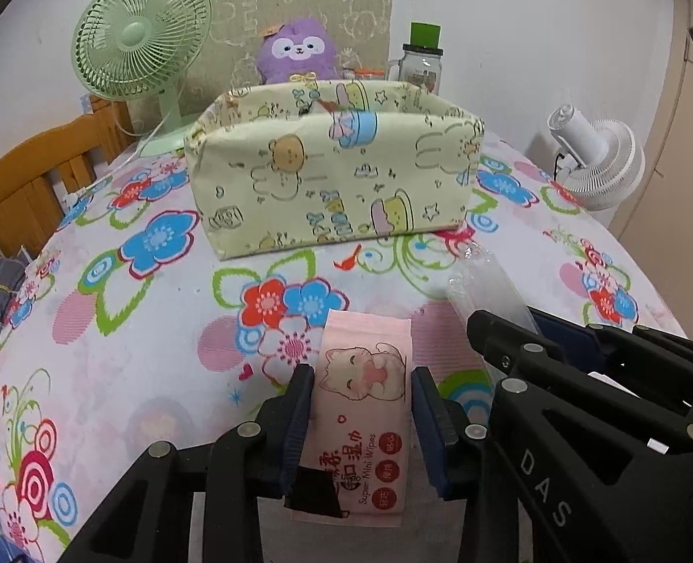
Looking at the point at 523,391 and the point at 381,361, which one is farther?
the point at 381,361

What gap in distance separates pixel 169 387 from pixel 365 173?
0.573 feet

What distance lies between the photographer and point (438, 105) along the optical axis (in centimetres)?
21.9

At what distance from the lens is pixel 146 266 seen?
214 millimetres

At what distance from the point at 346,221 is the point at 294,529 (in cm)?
18.8

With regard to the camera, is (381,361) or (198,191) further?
(198,191)

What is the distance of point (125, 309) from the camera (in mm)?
183

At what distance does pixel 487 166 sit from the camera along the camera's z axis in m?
0.349

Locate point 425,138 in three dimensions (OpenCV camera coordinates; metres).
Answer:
(0.048, -0.090, 0.171)

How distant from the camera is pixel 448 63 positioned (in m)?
0.525

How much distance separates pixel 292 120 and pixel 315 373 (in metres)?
0.132

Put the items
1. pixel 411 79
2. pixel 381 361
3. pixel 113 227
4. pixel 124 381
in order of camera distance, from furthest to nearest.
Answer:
pixel 411 79 → pixel 113 227 → pixel 124 381 → pixel 381 361

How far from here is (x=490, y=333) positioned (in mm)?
112

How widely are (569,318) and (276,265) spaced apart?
22.0cm

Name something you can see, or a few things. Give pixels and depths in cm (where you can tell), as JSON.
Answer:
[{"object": "purple plush toy", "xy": [297, 51], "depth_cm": 40.2}, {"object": "white fan", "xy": [599, 160], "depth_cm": 51.1}, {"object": "green desk fan", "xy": [141, 41]}, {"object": "wooden chair", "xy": [34, 180]}, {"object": "pale yellow fabric box", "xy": [336, 165], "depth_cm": 17.3}, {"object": "glass jar", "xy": [421, 66]}]

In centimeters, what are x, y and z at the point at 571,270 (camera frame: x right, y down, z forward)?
(19.7, -1.2, 21.4)

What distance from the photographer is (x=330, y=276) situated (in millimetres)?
205

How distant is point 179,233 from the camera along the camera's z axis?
9.58 inches
